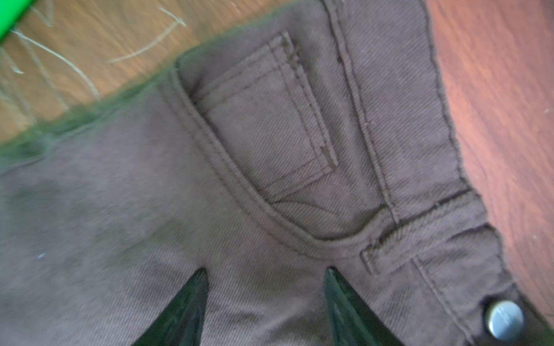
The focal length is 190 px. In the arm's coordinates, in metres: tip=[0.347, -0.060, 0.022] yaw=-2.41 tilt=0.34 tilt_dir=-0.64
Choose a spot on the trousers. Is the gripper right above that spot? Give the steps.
Trousers: pixel (274, 165)
Spot straight below the gripper: (271, 281)
Gap right in the picture ≈ 0.000 m
Gap up in the picture ≈ 0.054 m
Picture right, in the arm's axes = (cos(yaw), sin(yaw)) = (cos(-2.41), sin(-2.41)) = (-0.744, -0.668)
Picture up, in the arm's axes = (-sin(yaw), cos(yaw)) = (0.668, -0.744)
Move = gap right × picture right + gap up × picture up = 0.000 × (-0.744, -0.668) + 0.054 × (0.668, -0.744) = (0.036, -0.040) m
Goal = tip + move = (0.347, -0.060) + (0.036, -0.040) = (0.383, -0.100) m
Length of the move = √(0.036² + (-0.040)²) = 0.054 m
Lined up (within 0.02 m)? 0.054 ≥ 0.02, so no
